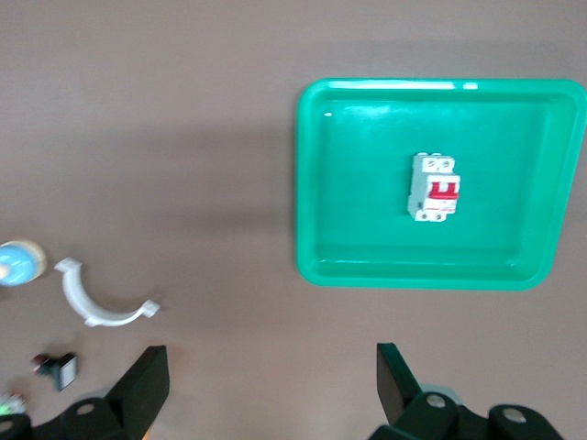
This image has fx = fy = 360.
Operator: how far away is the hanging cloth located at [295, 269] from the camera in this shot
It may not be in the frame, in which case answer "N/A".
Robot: N/A
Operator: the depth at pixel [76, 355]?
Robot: 57.6 cm
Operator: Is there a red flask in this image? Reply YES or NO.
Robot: NO
